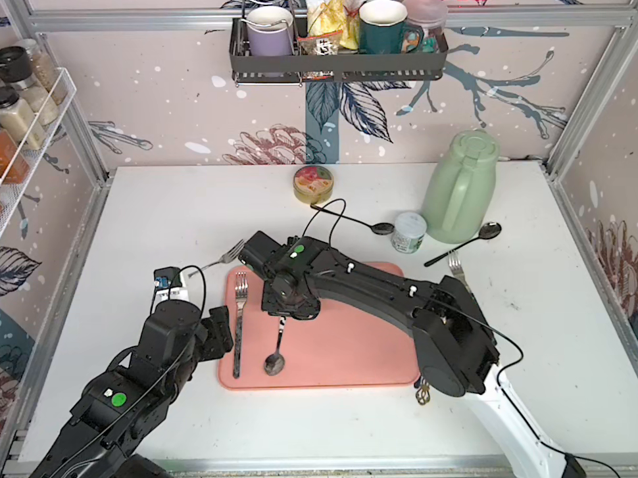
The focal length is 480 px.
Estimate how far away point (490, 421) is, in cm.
62.2
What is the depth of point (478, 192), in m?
0.95
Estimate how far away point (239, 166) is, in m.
1.26
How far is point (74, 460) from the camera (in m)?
0.48
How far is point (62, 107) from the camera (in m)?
0.90
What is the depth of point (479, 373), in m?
0.60
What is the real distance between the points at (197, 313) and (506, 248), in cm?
76.6
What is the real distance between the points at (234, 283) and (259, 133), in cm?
40.4
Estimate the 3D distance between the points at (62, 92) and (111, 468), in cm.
70.4
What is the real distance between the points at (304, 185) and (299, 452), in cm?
58.4
